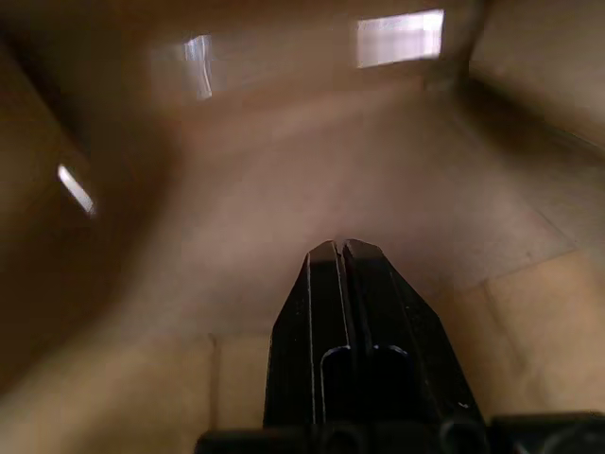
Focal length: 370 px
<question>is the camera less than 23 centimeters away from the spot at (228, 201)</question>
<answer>Yes.</answer>
